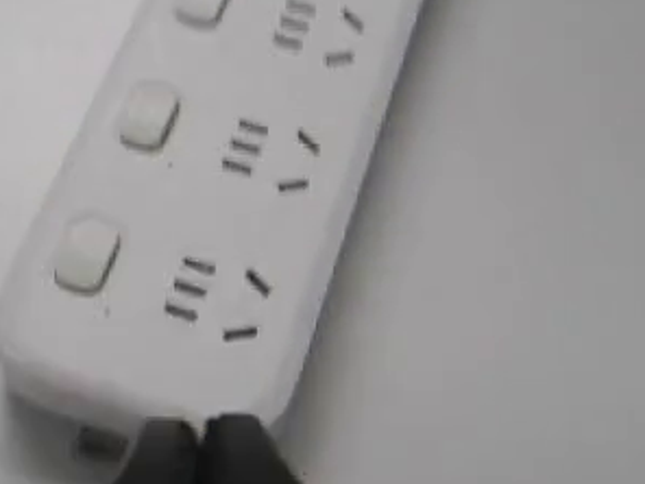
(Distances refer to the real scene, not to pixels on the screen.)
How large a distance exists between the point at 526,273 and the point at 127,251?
0.106m

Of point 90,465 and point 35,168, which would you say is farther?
point 35,168

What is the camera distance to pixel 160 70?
0.265 m

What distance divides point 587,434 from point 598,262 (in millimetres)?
47

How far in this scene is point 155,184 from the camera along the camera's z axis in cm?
24.8

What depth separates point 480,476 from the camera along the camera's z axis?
256 millimetres

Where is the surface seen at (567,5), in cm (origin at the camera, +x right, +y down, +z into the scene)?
(7.1, -6.9, 32.9)

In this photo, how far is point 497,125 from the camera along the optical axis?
0.999ft

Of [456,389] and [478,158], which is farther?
[478,158]

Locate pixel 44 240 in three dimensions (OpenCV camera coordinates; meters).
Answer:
(-0.063, 0.000, 0.237)

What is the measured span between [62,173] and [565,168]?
0.449ft

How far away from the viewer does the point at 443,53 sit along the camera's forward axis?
0.314 meters

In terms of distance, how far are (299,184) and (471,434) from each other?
0.072 m

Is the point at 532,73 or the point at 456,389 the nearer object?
the point at 456,389

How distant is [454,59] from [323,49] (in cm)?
5.4

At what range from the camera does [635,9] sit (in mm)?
331

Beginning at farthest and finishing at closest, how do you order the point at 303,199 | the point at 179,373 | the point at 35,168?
the point at 35,168 → the point at 303,199 → the point at 179,373

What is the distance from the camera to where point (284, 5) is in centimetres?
27.9

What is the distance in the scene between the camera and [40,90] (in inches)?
11.34

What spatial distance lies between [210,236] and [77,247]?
3.0 cm

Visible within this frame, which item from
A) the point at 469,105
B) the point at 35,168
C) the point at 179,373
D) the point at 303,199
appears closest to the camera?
the point at 179,373

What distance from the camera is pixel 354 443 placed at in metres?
0.255

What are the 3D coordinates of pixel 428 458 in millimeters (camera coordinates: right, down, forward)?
(24, 51, 256)
